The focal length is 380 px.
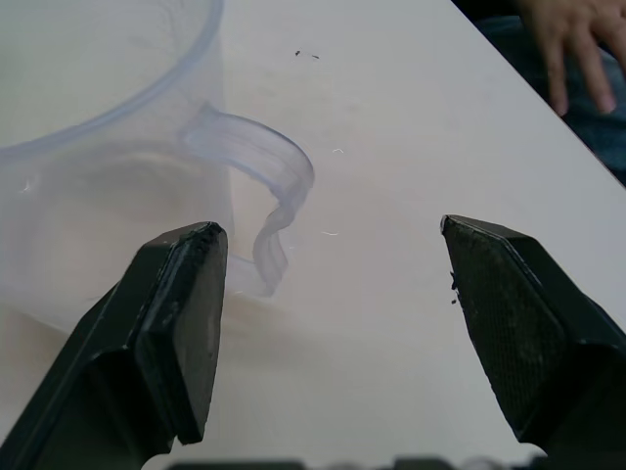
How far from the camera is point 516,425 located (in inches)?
2.66

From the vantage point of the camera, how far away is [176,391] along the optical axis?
0.201 feet

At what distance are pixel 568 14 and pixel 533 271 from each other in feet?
1.477

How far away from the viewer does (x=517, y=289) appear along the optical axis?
2.62 inches

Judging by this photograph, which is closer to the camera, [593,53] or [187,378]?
[187,378]

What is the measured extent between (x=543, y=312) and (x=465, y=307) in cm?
3.0

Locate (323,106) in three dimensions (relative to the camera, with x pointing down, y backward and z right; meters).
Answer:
(-0.075, -0.229, 0.006)

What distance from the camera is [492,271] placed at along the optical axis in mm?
75

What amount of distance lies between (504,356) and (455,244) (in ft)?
0.106

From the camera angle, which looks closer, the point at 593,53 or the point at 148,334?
the point at 148,334

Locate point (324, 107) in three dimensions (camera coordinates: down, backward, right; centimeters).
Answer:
(-7.5, -22.9, 0.7)

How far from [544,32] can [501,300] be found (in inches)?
17.49

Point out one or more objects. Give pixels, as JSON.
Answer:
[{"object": "clear cup", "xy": [89, 185]}]

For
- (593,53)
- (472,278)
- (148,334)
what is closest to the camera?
(148,334)

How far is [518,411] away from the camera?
2.64 inches

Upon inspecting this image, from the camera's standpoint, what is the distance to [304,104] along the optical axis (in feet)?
0.741

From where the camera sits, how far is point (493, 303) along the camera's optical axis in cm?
7.5

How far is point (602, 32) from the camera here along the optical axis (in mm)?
375
